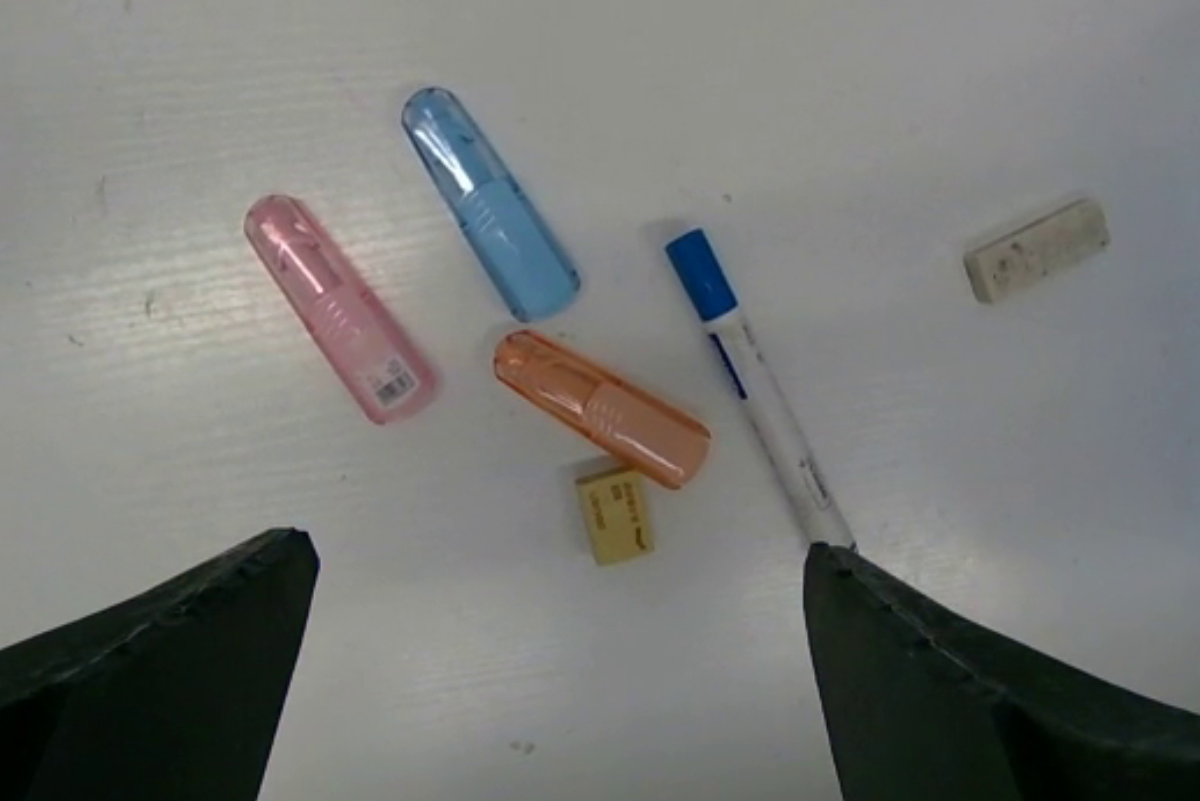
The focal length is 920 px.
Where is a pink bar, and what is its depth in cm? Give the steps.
Position in the image: (370, 351)
Endpoints: (262, 201), (413, 413)
Apparent size = sqrt((413 - 262)^2 + (413 - 201)^2) = 260 px
Physical size ≈ 8.5 cm
Distance from the camera = focal length * physical size / apparent size = 920 * 8.5 / 260 = 30.1 cm
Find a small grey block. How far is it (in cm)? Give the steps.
Position in the image: (1071, 235)
Endpoints: (971, 282), (1103, 219)
Apparent size = sqrt((1103 - 971)^2 + (282 - 219)^2) = 146 px
Physical size ≈ 5.8 cm
Distance from the camera = focal length * physical size / apparent size = 920 * 5.8 / 146 = 36.5 cm
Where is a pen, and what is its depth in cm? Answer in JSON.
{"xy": [690, 254], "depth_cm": 32.3}
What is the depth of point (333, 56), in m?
0.302
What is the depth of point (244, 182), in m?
0.304
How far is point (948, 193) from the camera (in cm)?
34.5
